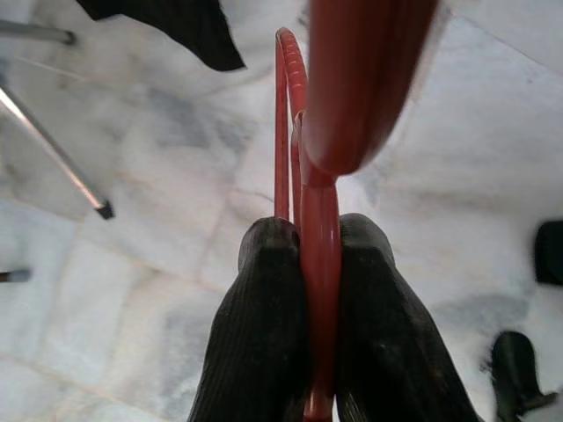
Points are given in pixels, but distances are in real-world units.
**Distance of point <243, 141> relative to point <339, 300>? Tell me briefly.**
From point <339, 300> to point <243, 141> it is 28.2 inches.

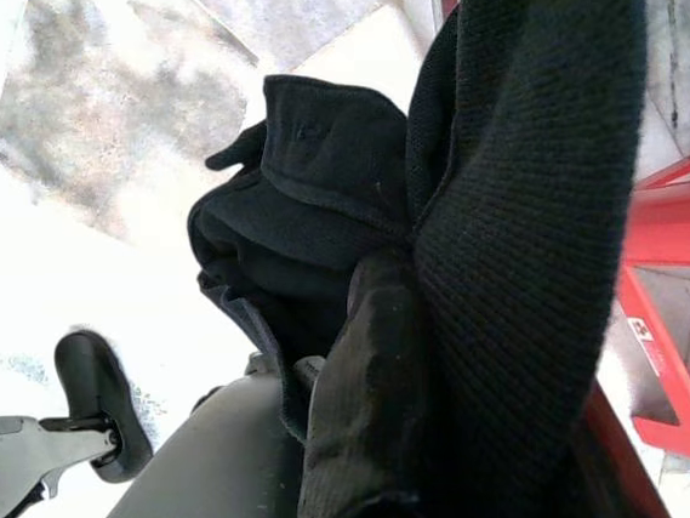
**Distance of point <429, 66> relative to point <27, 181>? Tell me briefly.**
From point <27, 181> to point <429, 66> it is 26.4 inches.

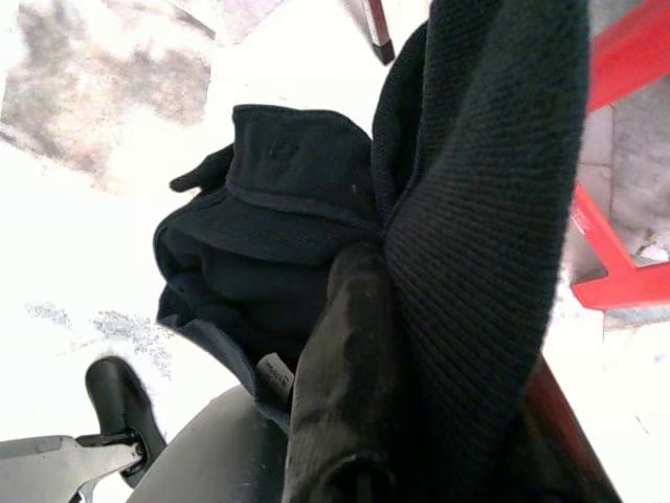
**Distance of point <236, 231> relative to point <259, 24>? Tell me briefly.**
From point <259, 24> to point <236, 231> it is 25.0 inches.

